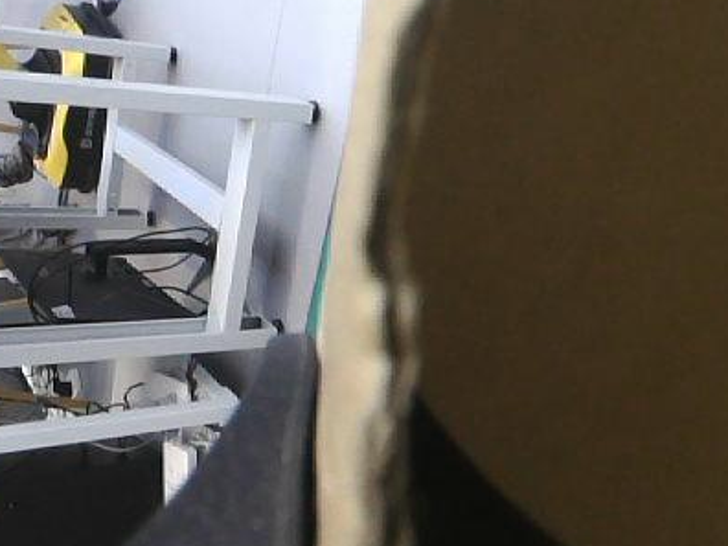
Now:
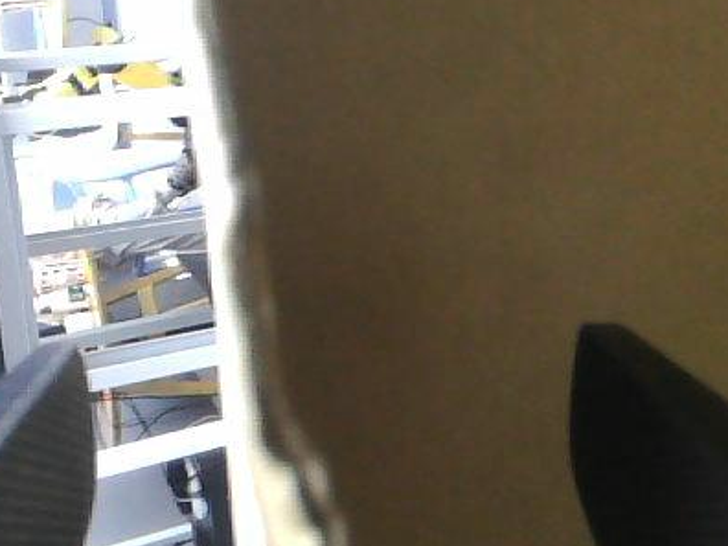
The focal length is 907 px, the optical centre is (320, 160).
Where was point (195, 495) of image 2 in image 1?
out of view
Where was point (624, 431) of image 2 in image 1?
on the gripper
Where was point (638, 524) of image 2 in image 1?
on the gripper
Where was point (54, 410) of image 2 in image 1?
on the gripper
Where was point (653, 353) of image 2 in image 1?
on the gripper
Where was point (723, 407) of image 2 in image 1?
on the gripper
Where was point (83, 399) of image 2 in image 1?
on the gripper
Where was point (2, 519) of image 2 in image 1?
on the gripper
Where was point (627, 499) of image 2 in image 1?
on the gripper
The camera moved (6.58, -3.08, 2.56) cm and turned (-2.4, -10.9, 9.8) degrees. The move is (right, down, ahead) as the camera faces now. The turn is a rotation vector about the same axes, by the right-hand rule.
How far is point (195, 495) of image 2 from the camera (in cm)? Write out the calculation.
In image 1: out of view, so can't triangulate
Depth by eye ≈ 232.0 cm
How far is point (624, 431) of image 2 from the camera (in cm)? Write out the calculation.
In image 1: it moves with the camera, so can't triangulate
Depth by eye ≈ 10.1 cm
